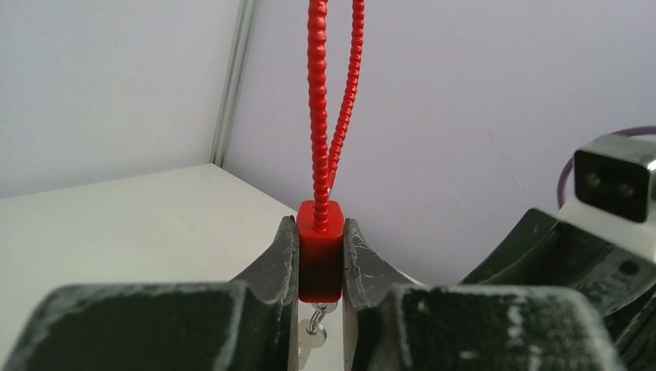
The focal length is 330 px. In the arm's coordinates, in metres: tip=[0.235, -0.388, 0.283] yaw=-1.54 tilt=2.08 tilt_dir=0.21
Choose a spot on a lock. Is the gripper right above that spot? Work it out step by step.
Lock: at (319, 251)
Where the gripper would land: below the picture
Offset right in the picture ~ -0.003 m
Offset up in the picture ~ -0.032 m, ignoring height (the point only appears above the landing spot because of the viewpoint)
Picture right, in the arm's axes = (cos(yaw), sin(yaw)) = (cos(-1.54), sin(-1.54)) = (0.031, -1.000)
Picture up, in the arm's axes = (-sin(yaw), cos(yaw)) = (1.000, 0.031)
Move = offset right * picture right + offset up * picture up = -0.003 * (0.031, -1.000) + (-0.032) * (1.000, 0.031) = (-0.032, 0.002) m
Goal = tip + move = (0.235, -0.388) + (-0.032, 0.002) = (0.203, -0.386) m
Length of the move = sqrt((-0.032)**2 + 0.002**2) = 0.032 m
Lined up (within 0.02 m)? 0.032 >= 0.02, so no
